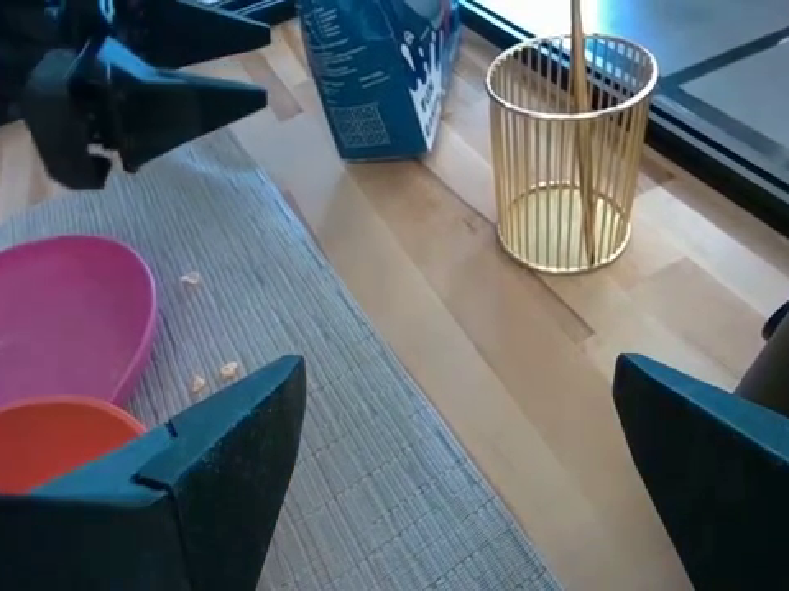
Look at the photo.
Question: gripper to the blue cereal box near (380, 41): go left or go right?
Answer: Should be left.

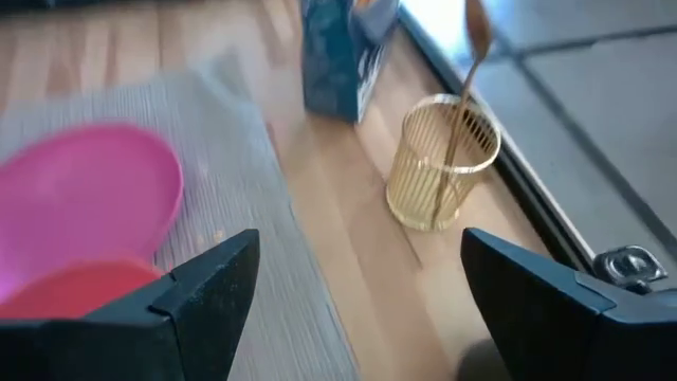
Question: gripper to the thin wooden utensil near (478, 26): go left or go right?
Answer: Should be right.

